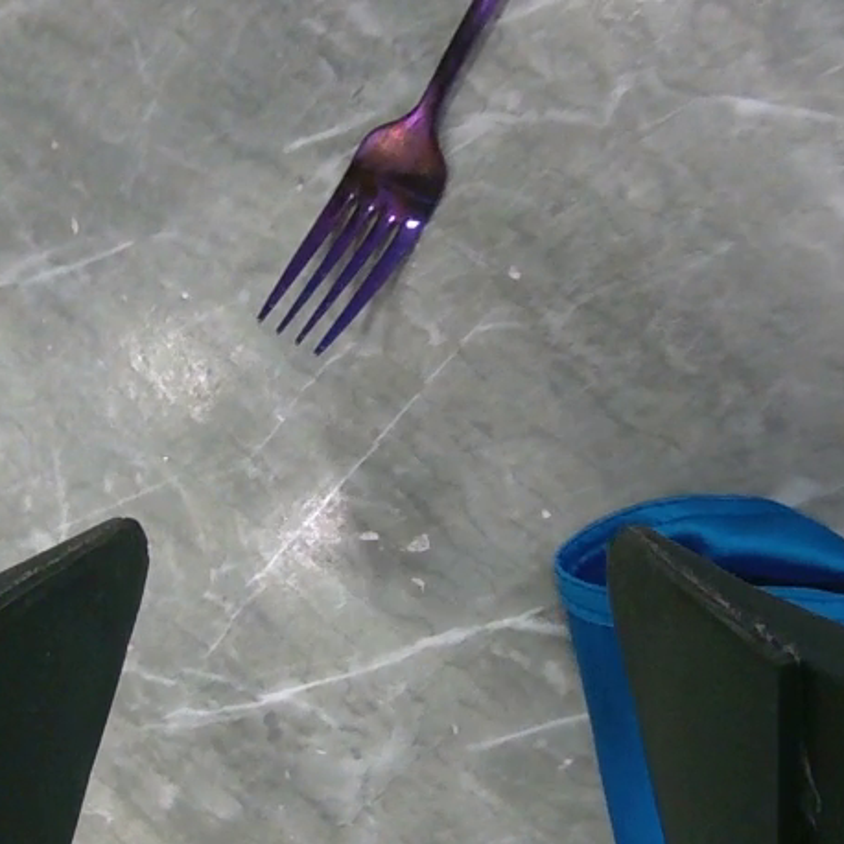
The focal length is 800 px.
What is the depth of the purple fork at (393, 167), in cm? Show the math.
Actual size ≈ 2.4 cm
Endpoints: (360, 147), (442, 197)
Apparent size = sqrt((442 - 360)^2 + (197 - 147)^2) = 96 px
Depth = focal length * actual size / apparent size = 800 * 2.4 / 96 = 20.0 cm
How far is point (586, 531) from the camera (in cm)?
19.4
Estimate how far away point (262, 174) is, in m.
0.20
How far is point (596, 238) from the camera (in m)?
0.19
